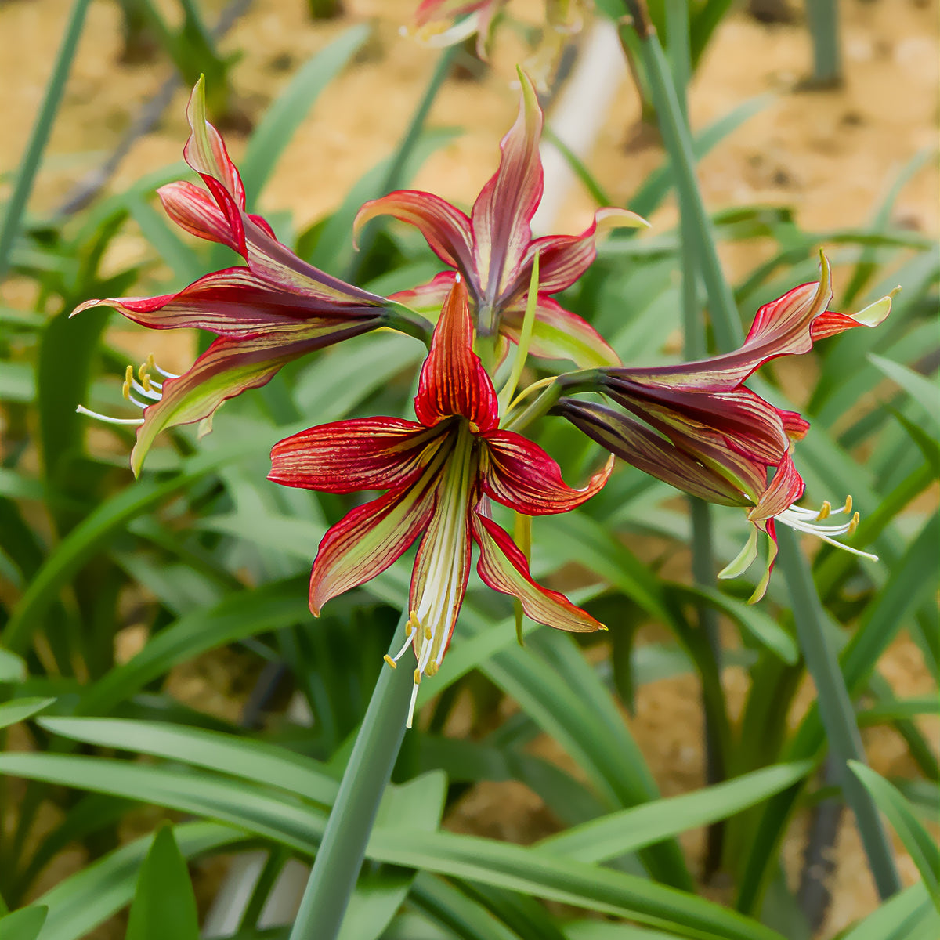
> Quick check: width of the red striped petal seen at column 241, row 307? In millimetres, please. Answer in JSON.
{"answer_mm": 21}
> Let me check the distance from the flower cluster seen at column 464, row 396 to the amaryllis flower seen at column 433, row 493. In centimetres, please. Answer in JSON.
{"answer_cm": 4.5}
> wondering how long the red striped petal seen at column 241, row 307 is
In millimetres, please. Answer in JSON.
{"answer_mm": 94}
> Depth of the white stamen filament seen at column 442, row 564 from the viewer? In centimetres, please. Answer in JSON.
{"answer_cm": 40.8}
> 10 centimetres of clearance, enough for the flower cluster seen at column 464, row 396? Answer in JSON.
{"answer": false}
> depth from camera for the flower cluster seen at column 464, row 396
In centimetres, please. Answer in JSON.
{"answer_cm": 38.5}
